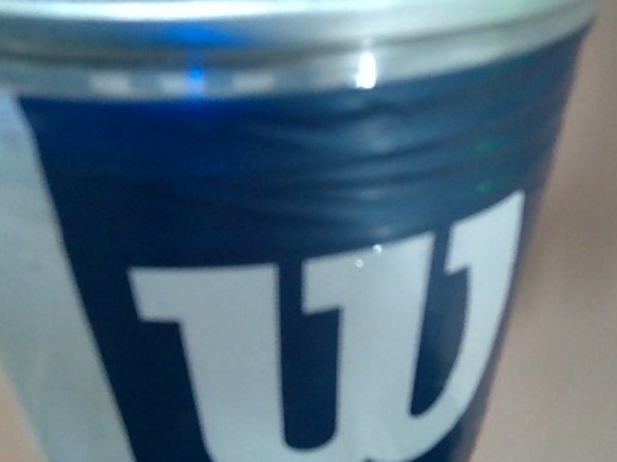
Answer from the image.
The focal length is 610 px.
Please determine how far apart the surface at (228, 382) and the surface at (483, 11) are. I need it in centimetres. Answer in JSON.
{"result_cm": 8.4}

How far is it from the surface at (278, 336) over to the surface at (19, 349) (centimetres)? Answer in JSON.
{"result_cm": 3.8}

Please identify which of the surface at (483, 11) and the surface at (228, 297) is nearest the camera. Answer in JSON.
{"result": "surface at (228, 297)"}

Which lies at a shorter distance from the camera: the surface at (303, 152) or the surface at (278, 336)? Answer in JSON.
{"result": "surface at (278, 336)"}

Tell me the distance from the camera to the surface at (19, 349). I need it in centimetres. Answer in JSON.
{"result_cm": 8.5}

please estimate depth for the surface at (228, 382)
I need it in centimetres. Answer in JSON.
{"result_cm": 7.3}

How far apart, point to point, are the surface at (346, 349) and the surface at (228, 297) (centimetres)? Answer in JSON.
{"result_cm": 1.6}

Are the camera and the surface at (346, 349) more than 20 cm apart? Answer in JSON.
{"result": false}

